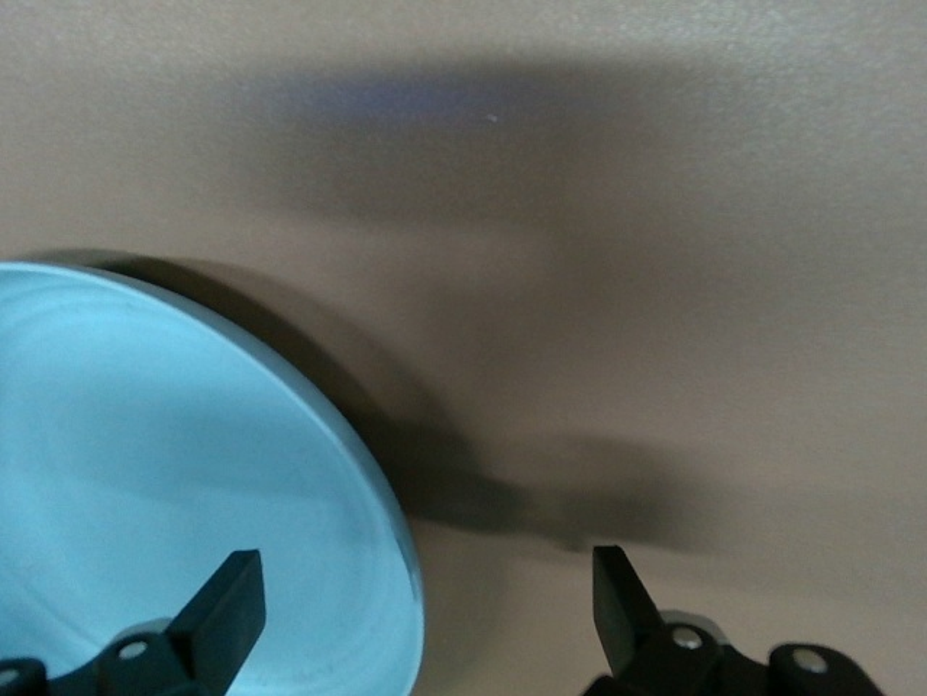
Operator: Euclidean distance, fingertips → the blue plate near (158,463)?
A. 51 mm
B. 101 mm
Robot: B
